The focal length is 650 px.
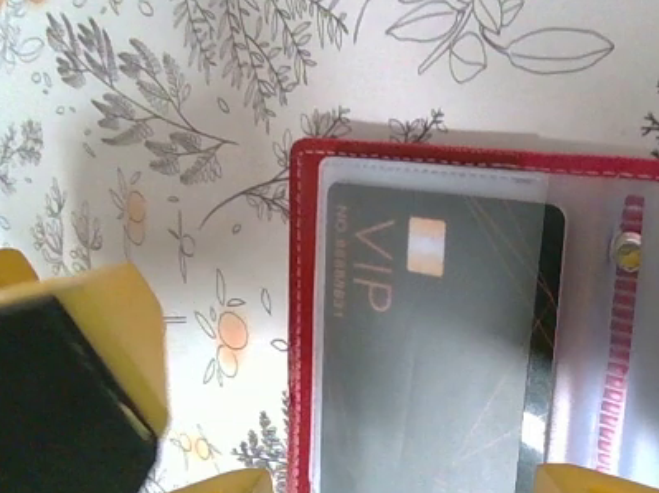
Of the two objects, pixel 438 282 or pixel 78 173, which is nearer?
pixel 438 282

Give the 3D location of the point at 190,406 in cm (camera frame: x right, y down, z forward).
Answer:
(-4.3, 5.0, 20.6)

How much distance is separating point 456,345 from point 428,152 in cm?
4.2

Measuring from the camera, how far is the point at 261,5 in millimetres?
167

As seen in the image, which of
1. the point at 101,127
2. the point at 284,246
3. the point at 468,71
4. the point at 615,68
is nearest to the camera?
the point at 615,68

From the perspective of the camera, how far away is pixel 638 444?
11.1 centimetres

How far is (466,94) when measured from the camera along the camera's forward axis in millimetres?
129

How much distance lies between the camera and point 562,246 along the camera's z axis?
0.387 ft

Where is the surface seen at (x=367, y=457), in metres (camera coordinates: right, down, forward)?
(0.009, 0.052, 0.157)

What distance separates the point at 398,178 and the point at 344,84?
0.03 meters

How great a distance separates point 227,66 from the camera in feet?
0.59

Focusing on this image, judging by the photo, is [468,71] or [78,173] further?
[78,173]

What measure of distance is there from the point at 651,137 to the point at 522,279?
3.6cm

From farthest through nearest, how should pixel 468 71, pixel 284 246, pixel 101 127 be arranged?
pixel 101 127, pixel 284 246, pixel 468 71

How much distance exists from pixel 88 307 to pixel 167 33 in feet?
0.35

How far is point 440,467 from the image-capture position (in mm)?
142

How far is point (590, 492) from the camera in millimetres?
77

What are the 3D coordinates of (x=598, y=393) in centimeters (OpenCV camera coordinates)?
(5.0, 2.7, 11.6)

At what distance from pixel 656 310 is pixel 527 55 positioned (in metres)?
0.05

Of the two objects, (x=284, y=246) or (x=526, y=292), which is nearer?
(x=526, y=292)

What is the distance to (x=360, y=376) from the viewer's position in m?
0.16

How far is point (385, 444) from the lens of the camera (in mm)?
153
